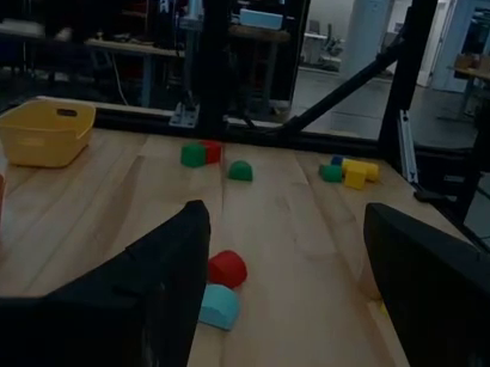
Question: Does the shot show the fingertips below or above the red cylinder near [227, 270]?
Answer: The fingertips appear above the red cylinder near [227, 270] in the shot.

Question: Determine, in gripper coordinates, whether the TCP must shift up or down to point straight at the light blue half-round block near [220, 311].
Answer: Shift down.

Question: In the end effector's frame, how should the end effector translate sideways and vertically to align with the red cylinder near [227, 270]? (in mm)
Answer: It's 40 mm to the left and 169 mm down in the gripper's frame.

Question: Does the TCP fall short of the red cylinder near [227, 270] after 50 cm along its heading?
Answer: No

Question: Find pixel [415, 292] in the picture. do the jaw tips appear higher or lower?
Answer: The jaw tips are higher in the picture.

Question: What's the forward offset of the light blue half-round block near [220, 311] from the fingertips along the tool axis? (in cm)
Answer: It's 15.5 cm.

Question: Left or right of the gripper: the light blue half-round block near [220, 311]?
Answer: Left!

